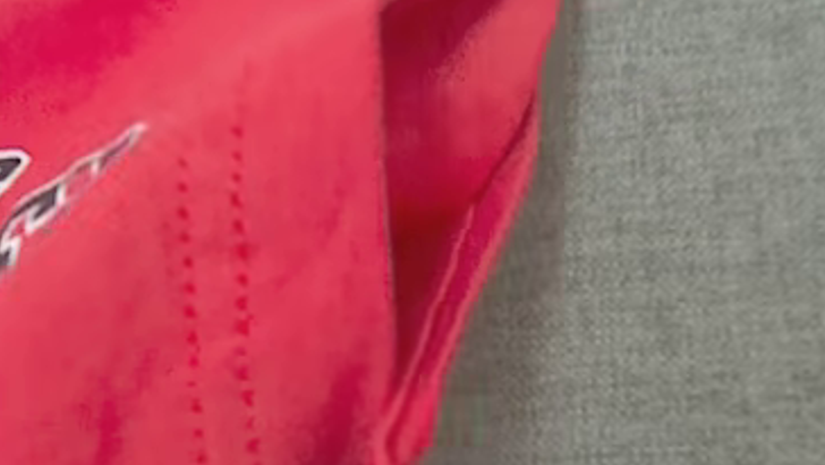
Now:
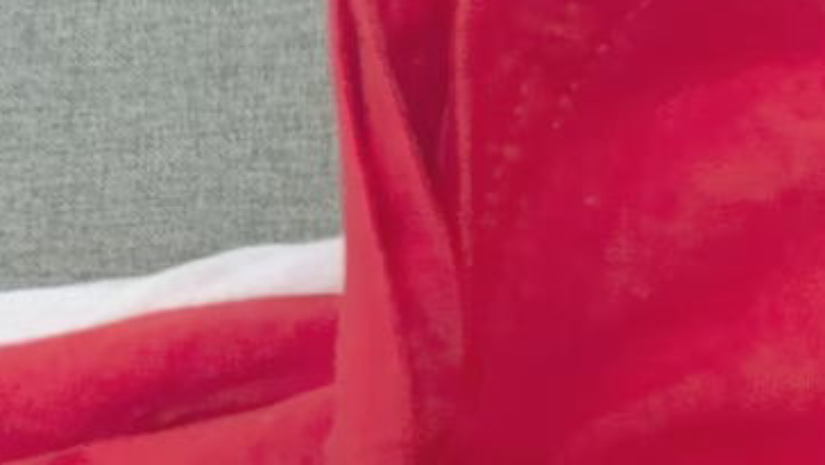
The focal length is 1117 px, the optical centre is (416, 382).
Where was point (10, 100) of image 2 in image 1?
out of view
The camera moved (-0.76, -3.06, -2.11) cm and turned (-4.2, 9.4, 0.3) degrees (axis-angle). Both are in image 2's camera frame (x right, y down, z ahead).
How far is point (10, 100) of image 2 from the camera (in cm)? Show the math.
Match in image 1: out of view, so can't triangulate
Depth by eye ~ 18.4 cm
